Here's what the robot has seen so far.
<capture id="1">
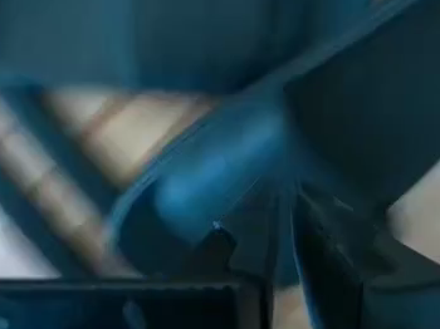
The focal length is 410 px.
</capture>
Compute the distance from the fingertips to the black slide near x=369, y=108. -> Approximately 8.9 centimetres.
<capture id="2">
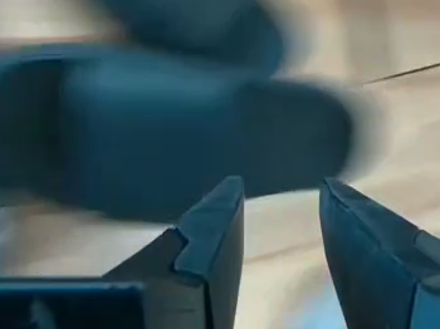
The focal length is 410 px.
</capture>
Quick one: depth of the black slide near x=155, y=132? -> Approximately 22.9 centimetres.
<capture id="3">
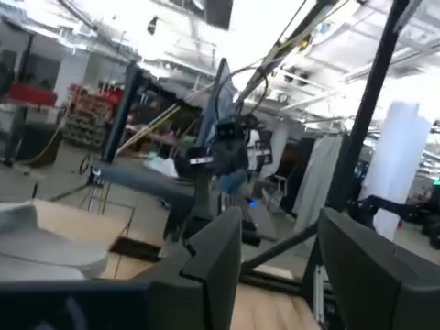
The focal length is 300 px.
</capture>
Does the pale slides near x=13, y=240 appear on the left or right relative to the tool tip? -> Left.
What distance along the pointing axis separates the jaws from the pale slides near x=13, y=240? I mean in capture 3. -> Approximately 22.5 centimetres.
